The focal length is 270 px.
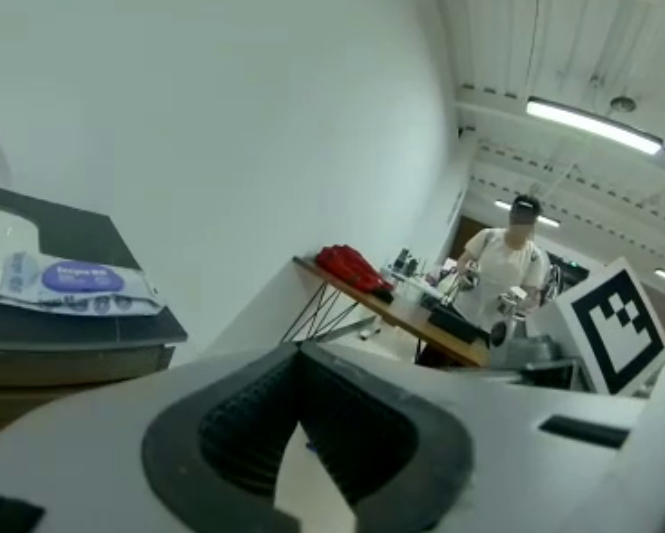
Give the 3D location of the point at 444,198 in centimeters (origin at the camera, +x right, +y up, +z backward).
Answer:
(153.1, 87.1, -353.9)

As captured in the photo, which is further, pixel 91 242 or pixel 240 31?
pixel 240 31

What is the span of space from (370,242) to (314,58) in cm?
149.1

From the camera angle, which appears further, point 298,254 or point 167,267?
point 298,254

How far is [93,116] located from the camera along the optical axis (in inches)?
16.04

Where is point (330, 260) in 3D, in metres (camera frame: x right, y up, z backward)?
(-0.008, 0.032, -1.417)

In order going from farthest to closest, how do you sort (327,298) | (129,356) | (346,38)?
(327,298) > (346,38) > (129,356)

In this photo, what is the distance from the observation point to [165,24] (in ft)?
1.35

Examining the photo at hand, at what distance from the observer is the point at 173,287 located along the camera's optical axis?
0.85 meters

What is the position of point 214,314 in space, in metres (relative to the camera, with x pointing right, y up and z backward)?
(-0.489, -0.216, -1.096)

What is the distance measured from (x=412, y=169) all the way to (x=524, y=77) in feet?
4.82

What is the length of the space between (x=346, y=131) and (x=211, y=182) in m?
0.77

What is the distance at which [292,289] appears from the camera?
1.52 meters

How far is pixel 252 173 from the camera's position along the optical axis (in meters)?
0.90

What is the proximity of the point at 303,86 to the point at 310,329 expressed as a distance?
5.017ft

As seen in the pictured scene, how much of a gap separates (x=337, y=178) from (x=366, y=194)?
0.42 m

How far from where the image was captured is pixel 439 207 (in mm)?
3535

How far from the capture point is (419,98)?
1803 millimetres

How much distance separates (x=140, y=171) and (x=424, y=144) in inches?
92.35

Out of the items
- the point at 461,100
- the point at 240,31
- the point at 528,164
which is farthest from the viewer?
the point at 528,164

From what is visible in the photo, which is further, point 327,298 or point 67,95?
point 327,298

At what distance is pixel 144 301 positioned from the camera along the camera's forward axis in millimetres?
338

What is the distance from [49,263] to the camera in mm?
249
